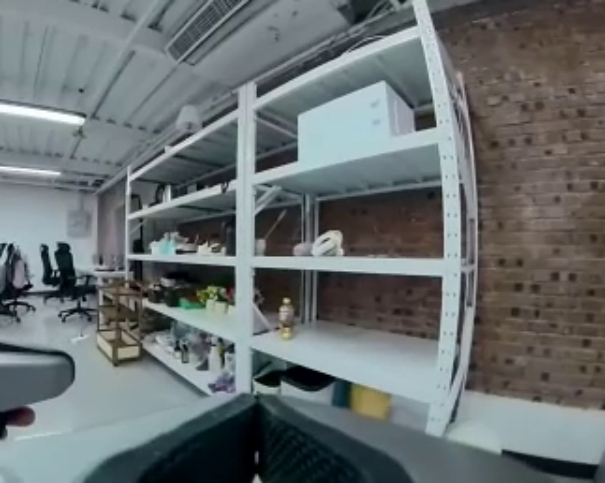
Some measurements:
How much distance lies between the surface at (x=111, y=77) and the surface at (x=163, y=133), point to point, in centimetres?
Looks like 122.9 centimetres.
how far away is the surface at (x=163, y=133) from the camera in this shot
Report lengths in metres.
Somewhere near 3.473 metres.
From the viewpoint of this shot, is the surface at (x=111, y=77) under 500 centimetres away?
Yes.
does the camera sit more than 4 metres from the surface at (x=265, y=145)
No.
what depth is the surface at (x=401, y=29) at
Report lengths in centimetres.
Roughly 156.1 centimetres from the viewpoint.
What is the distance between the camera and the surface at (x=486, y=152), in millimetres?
I'd estimate 1318 millimetres.
